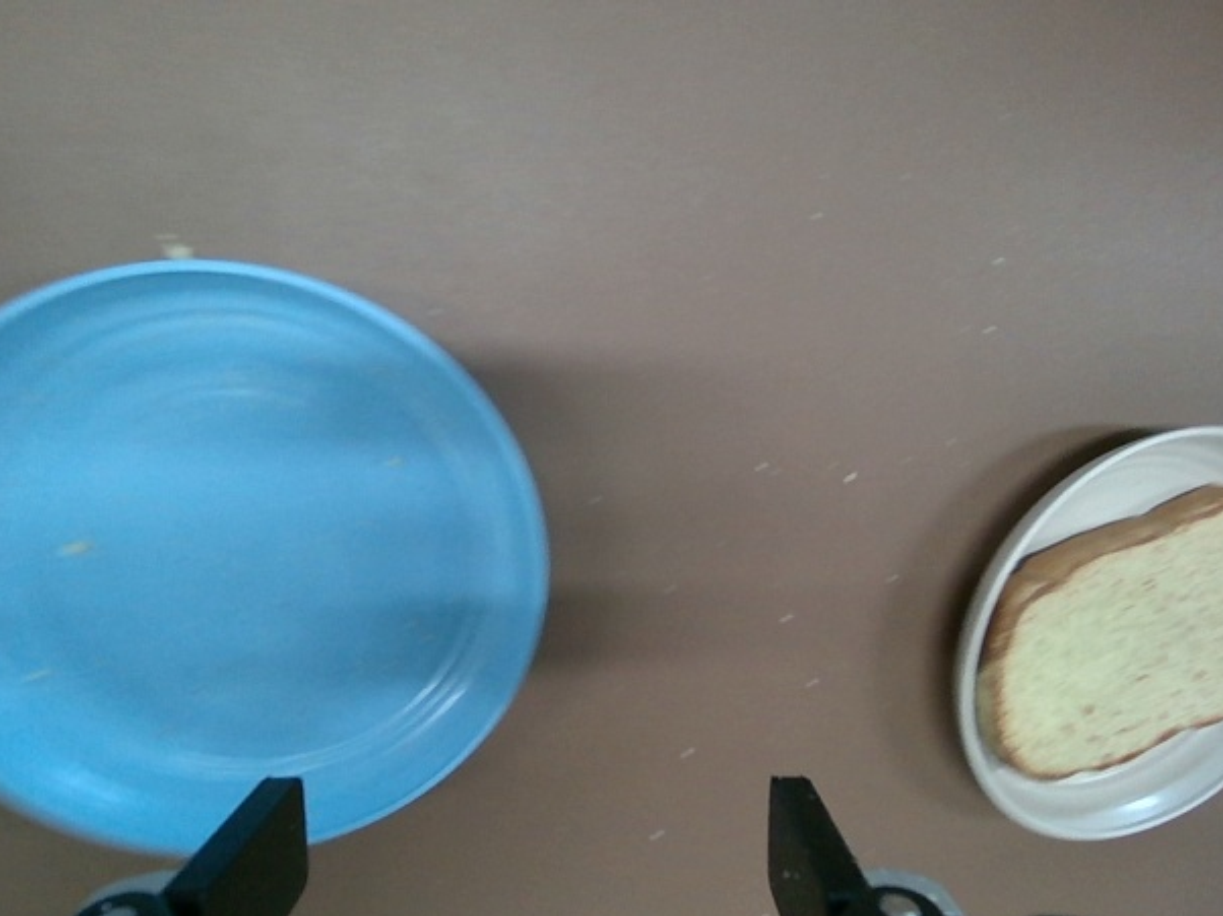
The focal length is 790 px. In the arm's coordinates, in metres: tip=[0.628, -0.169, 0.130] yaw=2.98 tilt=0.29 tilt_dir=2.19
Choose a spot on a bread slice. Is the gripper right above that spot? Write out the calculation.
Bread slice: pixel (1108, 640)
Going straight down, the gripper lands at: (489, 580)
Offset right in the picture ≈ 0.263 m
Offset up in the picture ≈ -0.055 m
Picture right, in the arm's axes = (cos(yaw), sin(yaw)) = (cos(2.98), sin(2.98)) = (-0.987, 0.161)
Picture up, in the arm's axes = (-sin(yaw), cos(yaw)) = (-0.161, -0.987)
Move = offset right × picture right + offset up × picture up = 0.263 × (-0.987, 0.161) + (-0.055) × (-0.161, -0.987) = (-0.251, 0.097) m
New position = tip + move = (0.628, -0.169) + (-0.251, 0.097) = (0.377, -0.072) m
Length of the move = √((-0.251)² + 0.097²) = 0.269 m
Lined up (within 0.02 m)? 0.269 ≥ 0.02, so no
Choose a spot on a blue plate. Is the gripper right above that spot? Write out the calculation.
Blue plate: pixel (242, 539)
Going straight down, the gripper lands at: (489, 580)
Offset right in the picture ≈ -0.081 m
Offset up in the picture ≈ 0.019 m
Picture right, in the arm's axes = (cos(yaw), sin(yaw)) = (cos(2.98), sin(2.98)) = (-0.987, 0.161)
Picture up, in the arm's axes = (-sin(yaw), cos(yaw)) = (-0.161, -0.987)
Move = offset right × picture right + offset up × picture up = -0.081 × (-0.987, 0.161) + 0.019 × (-0.161, -0.987) = (0.077, -0.032) m
New position = tip + move = (0.628, -0.169) + (0.077, -0.032) = (0.705, -0.201) m
Length of the move = √(0.077² + (-0.032)²) = 0.083 m
Lined up (within 0.02 m)? 0.083 ≥ 0.02, so no
